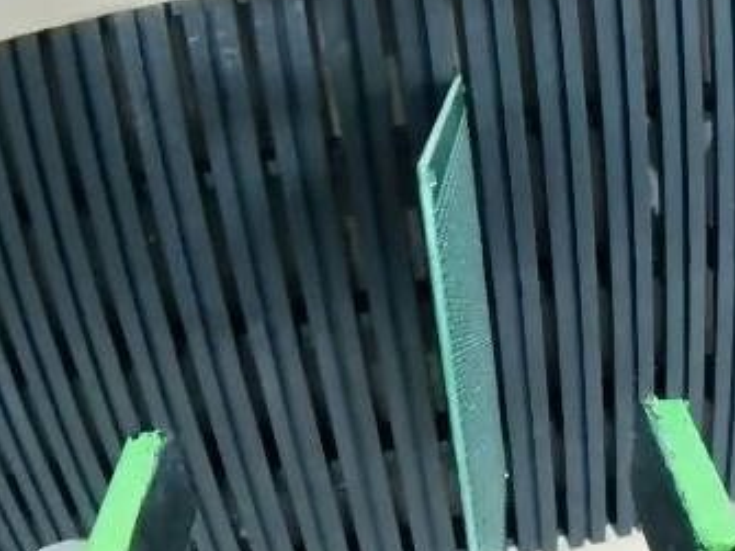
1. I need the actual distance from the spot at pixel 398,420 to the spot at pixel 529,5, not the on-screen one.
A: 113 mm B: 64 mm C: 198 mm
A
2. i need the depth for the spot at pixel 150,323
A: 92 mm B: 197 mm
B
3. Identify the one closer to the camera: the spot at pixel 654,216 or the spot at pixel 529,5.
A: the spot at pixel 654,216 B: the spot at pixel 529,5
B
4. Judging from the image, how far is the spot at pixel 150,323 from the spot at pixel 654,216?
A: 134 mm B: 62 mm C: 29 mm
A
5. camera to the spot at pixel 398,420 distance pls
A: 79 mm B: 213 mm C: 130 mm
B
6. Is the spot at pixel 352,310 nearer than 100 mm to the camera or not?
A: Yes B: No
B
